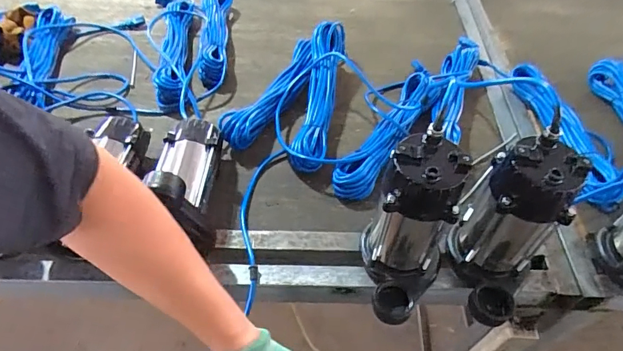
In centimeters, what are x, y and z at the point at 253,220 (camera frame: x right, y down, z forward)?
(-9.8, 7.7, 71.0)

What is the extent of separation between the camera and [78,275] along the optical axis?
0.62 m

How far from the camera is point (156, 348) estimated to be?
123.0 centimetres

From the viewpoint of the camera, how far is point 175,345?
1232 mm

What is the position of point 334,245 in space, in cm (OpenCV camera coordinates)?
(3.6, 11.2, 67.2)

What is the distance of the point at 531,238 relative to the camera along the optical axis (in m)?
0.57

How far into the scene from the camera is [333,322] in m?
1.46

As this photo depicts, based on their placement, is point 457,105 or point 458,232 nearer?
point 458,232

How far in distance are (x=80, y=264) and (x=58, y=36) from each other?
619 millimetres

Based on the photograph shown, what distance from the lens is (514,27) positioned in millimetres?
1166

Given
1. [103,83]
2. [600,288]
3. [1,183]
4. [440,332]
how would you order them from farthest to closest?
[440,332] > [103,83] > [600,288] > [1,183]

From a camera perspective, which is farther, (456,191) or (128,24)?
(128,24)

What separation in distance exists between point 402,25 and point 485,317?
784mm

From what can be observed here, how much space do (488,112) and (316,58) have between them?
390mm

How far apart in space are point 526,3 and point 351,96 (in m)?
0.68

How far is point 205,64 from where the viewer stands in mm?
908

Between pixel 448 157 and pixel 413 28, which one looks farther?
pixel 413 28

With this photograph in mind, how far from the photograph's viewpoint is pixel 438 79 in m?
0.88

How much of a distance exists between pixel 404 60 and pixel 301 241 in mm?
620

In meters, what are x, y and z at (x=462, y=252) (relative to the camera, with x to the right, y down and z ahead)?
(0.235, 0.119, 0.655)

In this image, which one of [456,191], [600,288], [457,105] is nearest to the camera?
[456,191]

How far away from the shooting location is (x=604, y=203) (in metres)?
0.71

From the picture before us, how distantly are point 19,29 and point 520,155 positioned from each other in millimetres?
1092
